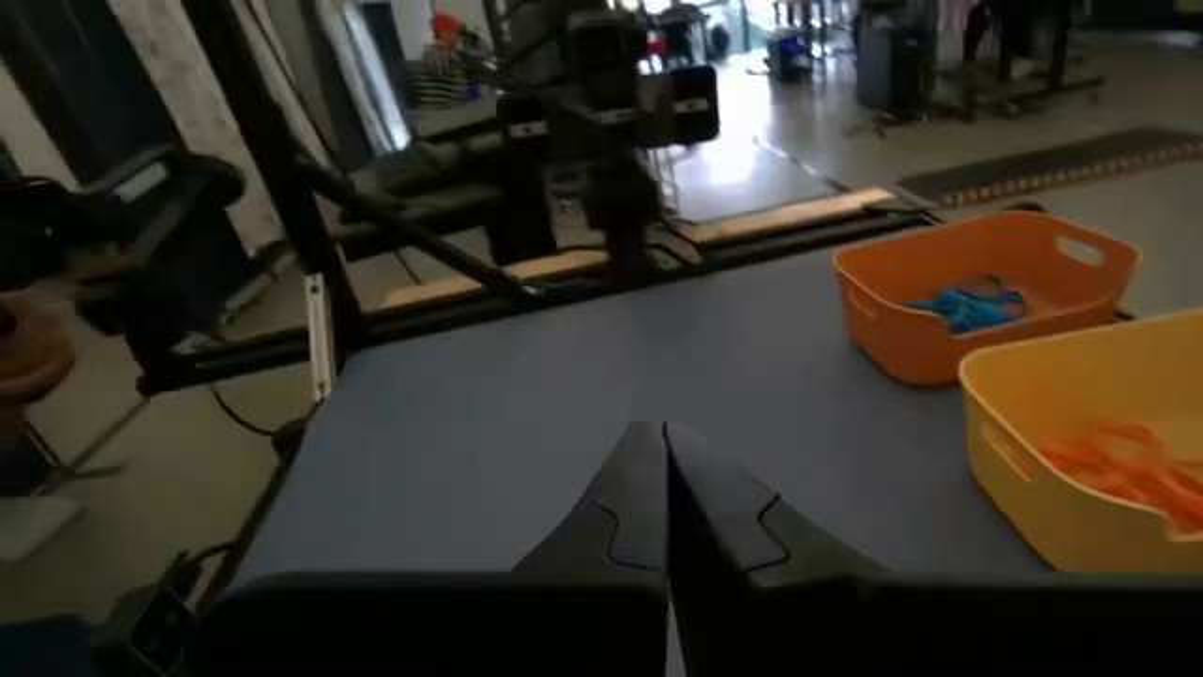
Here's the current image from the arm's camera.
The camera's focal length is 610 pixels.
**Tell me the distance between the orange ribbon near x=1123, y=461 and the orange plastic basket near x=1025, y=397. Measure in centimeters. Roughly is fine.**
6 centimeters

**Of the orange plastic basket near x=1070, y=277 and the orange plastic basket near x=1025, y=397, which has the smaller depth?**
the orange plastic basket near x=1025, y=397

